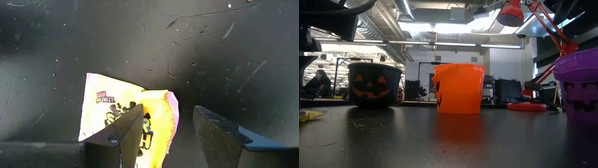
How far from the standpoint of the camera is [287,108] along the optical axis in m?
0.090

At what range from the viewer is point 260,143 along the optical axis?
5.3cm

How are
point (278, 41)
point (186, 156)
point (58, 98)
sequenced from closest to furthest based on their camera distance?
1. point (278, 41)
2. point (186, 156)
3. point (58, 98)

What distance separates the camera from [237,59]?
93mm

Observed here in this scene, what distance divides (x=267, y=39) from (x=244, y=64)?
18 millimetres

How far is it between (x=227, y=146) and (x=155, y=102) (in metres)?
0.052

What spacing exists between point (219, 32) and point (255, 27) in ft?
0.065

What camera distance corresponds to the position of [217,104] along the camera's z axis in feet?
0.327

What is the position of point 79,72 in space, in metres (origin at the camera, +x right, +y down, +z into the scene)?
(-0.058, -0.011, 0.123)

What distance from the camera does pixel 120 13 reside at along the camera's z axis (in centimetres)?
10.7

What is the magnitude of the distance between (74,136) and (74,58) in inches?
2.70

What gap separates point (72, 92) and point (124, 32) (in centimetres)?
6.8

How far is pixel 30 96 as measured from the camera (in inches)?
5.54

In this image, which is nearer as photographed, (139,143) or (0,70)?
(139,143)

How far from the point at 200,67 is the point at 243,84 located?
0.093 feet

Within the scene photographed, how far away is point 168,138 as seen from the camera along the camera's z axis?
0.106 meters

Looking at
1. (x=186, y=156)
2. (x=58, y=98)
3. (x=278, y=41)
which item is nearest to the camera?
(x=278, y=41)

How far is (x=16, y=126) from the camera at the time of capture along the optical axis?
15.1 cm

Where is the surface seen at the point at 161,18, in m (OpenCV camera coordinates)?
(0.007, -0.045, 0.100)

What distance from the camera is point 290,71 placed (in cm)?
8.7

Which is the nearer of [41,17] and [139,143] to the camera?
[139,143]

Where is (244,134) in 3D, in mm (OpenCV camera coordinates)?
(38, 20, 61)

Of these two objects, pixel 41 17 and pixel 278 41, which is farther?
pixel 41 17
